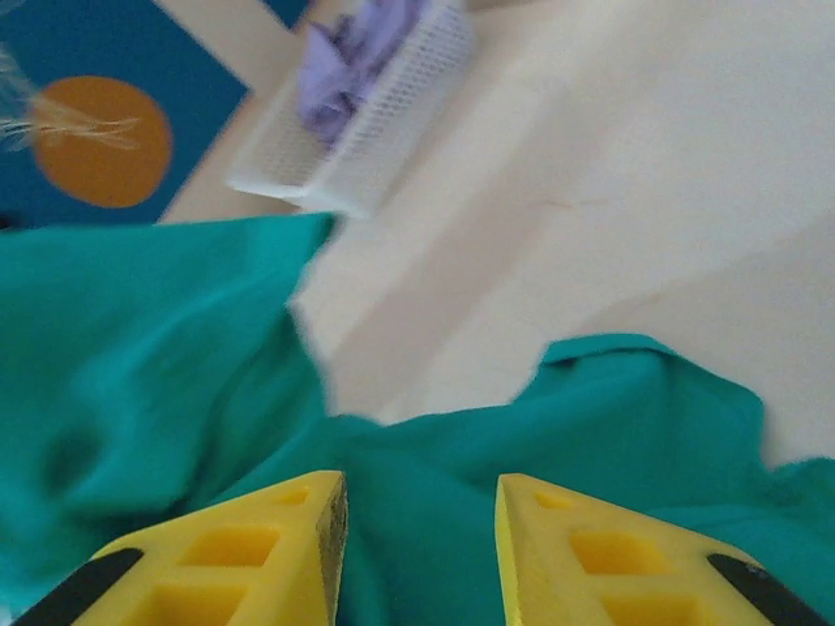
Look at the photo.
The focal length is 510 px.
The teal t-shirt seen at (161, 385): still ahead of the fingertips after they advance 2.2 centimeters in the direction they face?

Yes

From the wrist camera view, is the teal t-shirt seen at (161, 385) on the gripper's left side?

Yes

